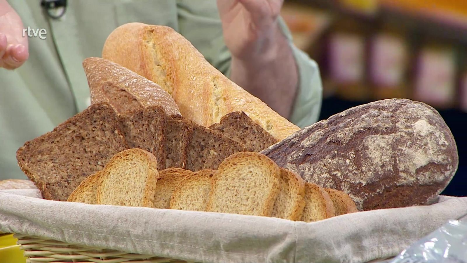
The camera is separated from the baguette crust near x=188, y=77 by 89.9 centimeters.
